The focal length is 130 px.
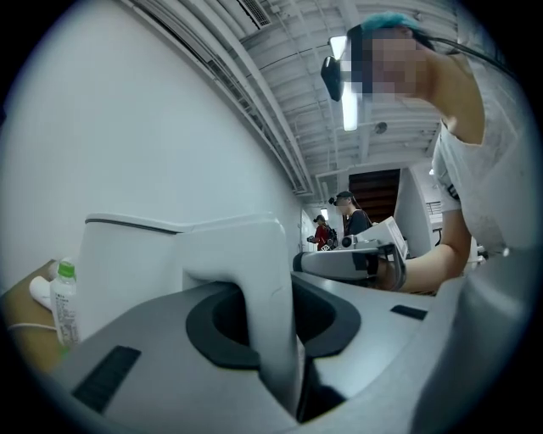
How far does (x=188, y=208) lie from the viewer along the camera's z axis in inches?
31.67

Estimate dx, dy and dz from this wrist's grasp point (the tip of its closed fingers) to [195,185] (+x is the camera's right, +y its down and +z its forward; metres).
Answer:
(-0.567, -0.276, 0.755)

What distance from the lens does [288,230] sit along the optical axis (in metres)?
2.49

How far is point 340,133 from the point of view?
1.72 m

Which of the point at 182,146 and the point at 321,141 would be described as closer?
the point at 182,146

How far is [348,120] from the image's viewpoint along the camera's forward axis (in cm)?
119.5

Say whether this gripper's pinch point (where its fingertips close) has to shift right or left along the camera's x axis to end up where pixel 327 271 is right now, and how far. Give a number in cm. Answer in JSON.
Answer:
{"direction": "right", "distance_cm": 4.5}

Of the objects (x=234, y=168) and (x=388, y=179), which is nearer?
(x=234, y=168)

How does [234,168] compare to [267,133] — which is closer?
[234,168]

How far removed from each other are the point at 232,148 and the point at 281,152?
0.97 m

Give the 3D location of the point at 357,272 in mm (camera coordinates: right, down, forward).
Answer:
(88, 59, 109)

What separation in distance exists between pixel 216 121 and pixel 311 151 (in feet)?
5.66

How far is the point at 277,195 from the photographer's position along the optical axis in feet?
7.00

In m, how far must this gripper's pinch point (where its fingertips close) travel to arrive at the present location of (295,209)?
2.96

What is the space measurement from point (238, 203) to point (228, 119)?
988mm

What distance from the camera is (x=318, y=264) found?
11.0cm

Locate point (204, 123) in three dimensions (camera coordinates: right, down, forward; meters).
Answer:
(-0.594, -0.822, 0.926)

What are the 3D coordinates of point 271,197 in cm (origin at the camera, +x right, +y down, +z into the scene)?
(2.1, -27.8, 196.5)

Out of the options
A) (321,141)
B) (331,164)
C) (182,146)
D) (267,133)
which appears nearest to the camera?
(182,146)

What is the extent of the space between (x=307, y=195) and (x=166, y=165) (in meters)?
2.87

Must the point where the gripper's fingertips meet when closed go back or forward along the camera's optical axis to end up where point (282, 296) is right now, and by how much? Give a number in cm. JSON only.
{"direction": "back", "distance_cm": 3.1}

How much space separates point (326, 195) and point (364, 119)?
6.522 ft

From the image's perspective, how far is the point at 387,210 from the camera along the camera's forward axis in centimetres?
242.8

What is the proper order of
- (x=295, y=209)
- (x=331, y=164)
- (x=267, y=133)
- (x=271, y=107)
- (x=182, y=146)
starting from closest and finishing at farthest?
(x=182, y=146)
(x=271, y=107)
(x=267, y=133)
(x=331, y=164)
(x=295, y=209)

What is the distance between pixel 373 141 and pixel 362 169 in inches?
22.29

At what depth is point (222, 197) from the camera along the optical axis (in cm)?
109.6

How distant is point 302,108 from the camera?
1454 mm
